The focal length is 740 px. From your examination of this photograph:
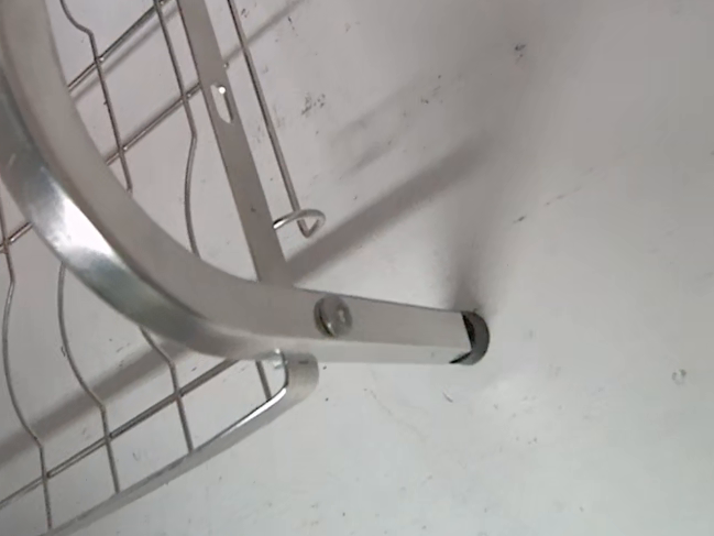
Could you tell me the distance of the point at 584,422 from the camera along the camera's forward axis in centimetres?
21.7

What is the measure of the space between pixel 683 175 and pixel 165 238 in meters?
0.147

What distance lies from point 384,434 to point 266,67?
0.143 meters

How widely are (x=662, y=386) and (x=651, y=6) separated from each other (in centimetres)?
10.5

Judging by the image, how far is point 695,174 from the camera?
0.671 feet

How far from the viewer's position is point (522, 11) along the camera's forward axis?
23.8 centimetres

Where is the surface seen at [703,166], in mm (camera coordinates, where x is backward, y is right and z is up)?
(-203, 99, 27)

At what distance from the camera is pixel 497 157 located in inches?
9.39

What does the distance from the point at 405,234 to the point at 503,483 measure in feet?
0.268

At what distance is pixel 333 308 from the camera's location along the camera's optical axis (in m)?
0.172

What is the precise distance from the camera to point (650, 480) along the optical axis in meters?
0.206

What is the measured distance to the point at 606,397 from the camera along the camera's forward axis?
0.701 ft

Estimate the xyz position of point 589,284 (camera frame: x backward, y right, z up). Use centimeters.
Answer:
(-21.9, 7.0, -0.4)

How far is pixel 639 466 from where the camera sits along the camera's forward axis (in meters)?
0.208

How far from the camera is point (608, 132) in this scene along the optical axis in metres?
0.219

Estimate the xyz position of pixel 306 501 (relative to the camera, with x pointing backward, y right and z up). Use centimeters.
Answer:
(-26.8, -1.7, -7.6)
